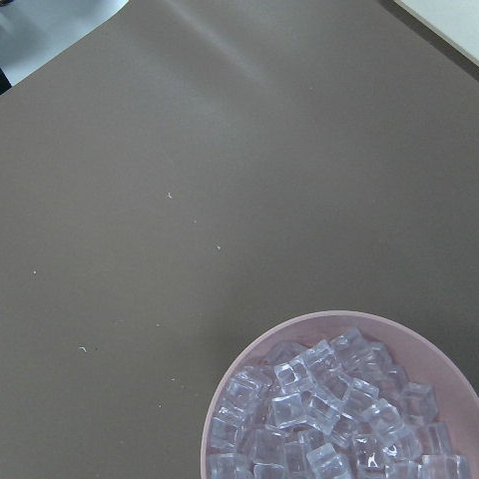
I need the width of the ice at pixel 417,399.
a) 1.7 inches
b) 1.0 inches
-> b
